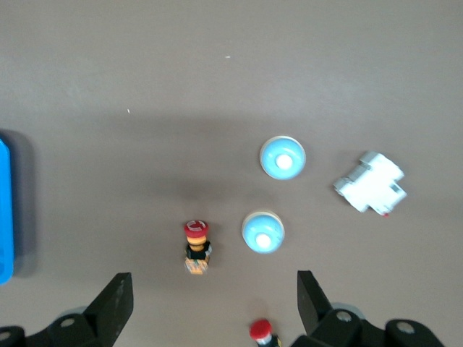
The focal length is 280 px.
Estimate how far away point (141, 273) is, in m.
0.480
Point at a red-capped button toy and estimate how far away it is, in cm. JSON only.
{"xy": [195, 229], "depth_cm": 42.2}
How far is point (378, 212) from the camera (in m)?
0.388
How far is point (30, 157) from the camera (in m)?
0.450
